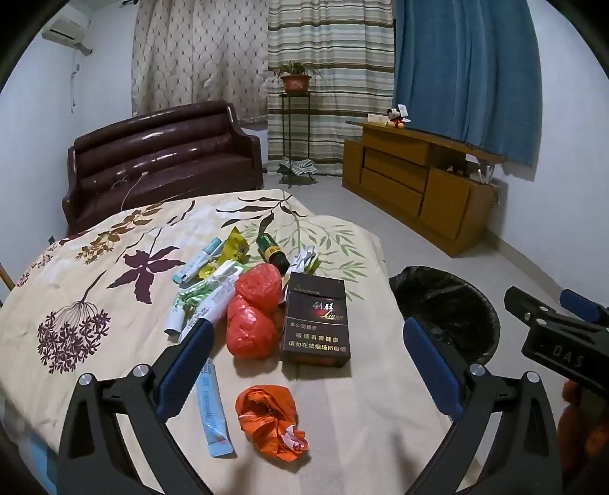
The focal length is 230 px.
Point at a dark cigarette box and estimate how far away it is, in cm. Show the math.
Pixel: (316, 320)
Edge pixels: (285, 316), (347, 323)
Size in the image = sqrt((347 - 285)^2 + (323 - 316)^2) = 62 px
Real size ≈ 5.5 cm
Distance = focal length * real size / size in the image = 230 * 5.5 / 62 = 20.4 cm
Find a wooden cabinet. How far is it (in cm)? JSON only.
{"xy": [419, 183], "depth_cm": 140.1}
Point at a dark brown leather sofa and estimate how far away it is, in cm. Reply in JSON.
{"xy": [164, 156], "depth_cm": 179.8}
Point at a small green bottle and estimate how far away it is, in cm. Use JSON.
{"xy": [272, 249], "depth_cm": 29.3}
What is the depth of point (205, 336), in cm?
9.4
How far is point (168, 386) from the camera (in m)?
0.060
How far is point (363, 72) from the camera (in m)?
1.790
